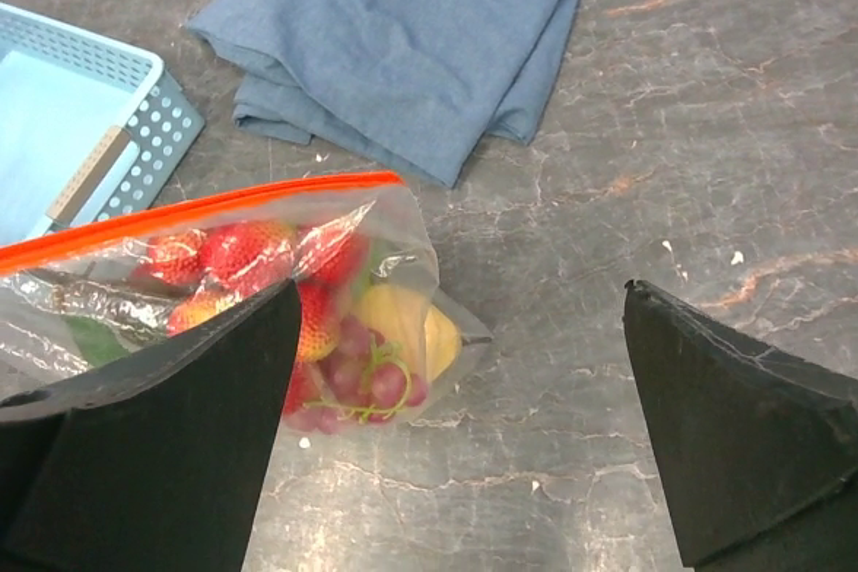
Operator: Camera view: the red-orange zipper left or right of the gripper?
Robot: left
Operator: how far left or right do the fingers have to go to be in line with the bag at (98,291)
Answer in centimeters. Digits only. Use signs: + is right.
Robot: -16.2
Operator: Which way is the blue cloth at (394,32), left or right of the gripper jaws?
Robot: left
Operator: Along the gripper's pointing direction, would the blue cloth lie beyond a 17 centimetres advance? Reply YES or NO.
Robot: YES.
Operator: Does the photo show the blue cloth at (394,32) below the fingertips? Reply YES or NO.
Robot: NO.
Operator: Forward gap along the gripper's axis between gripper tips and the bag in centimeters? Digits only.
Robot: 5.4
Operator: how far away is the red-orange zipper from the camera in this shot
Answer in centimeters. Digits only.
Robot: 23.8
